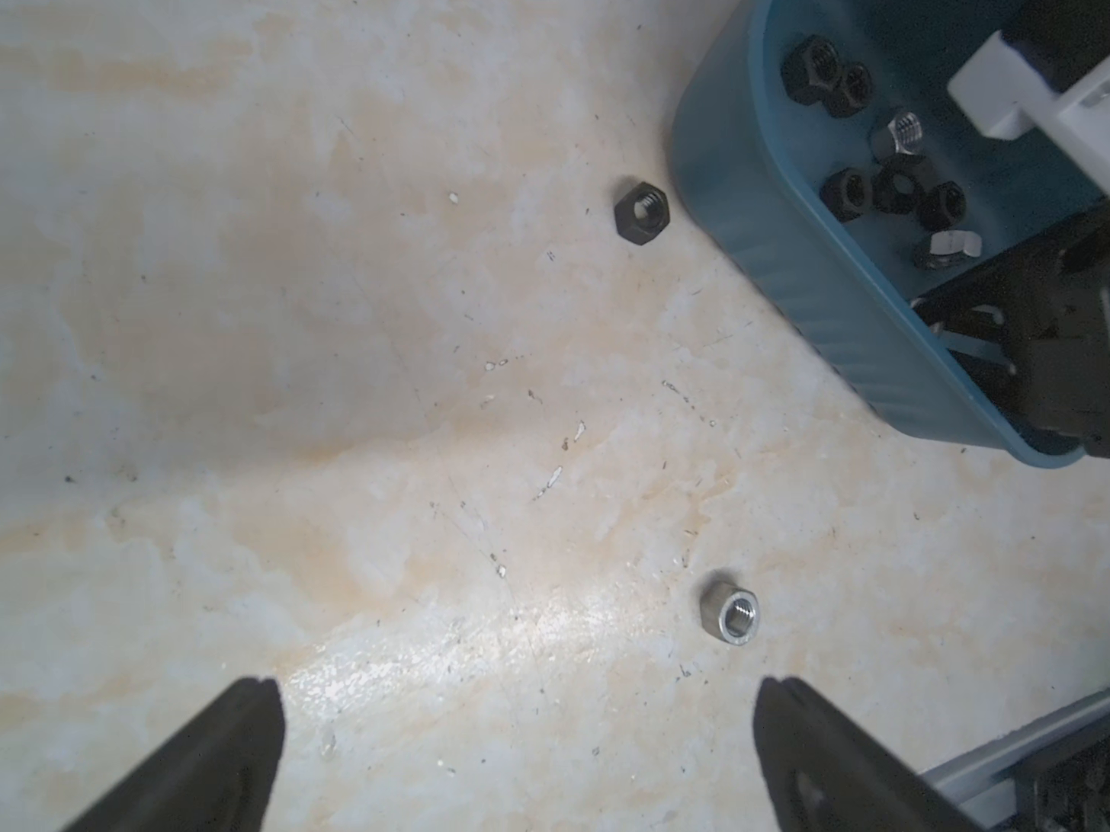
Query: How far off is the black nut seen at 813,62 from whoever took this picture? Roughly is fine.
Result: 25 cm.
Query: How wide is the black nut seen at 813,62 where the fingers would close on it? Roughly is fine.
Result: 3 cm.
